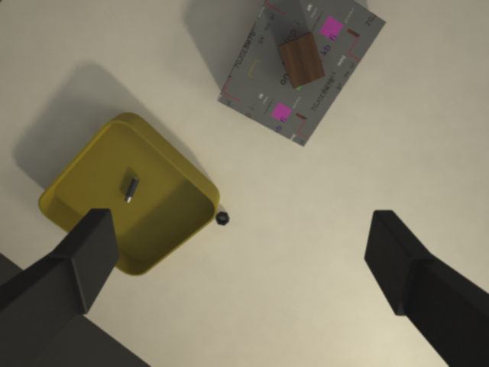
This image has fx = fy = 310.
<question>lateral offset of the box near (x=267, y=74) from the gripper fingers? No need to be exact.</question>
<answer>right by 28 mm</answer>
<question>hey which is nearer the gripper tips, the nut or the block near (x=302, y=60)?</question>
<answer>the block</answer>
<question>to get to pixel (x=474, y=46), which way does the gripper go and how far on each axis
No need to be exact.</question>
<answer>right by 279 mm; up by 68 mm; forward by 305 mm</answer>
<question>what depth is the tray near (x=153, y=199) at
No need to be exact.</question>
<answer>493 mm</answer>
